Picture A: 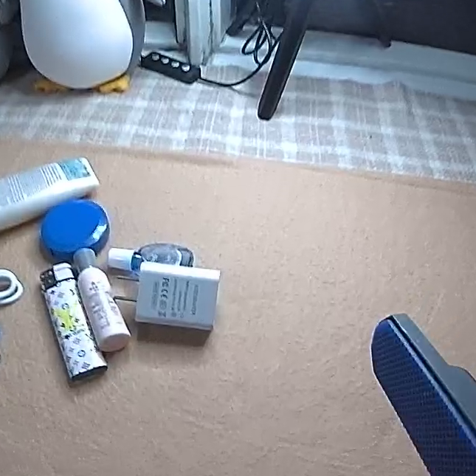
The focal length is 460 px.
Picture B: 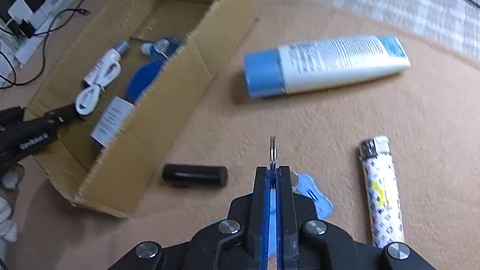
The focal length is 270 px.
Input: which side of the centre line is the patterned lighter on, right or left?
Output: Right
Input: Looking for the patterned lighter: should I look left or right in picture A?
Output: Left
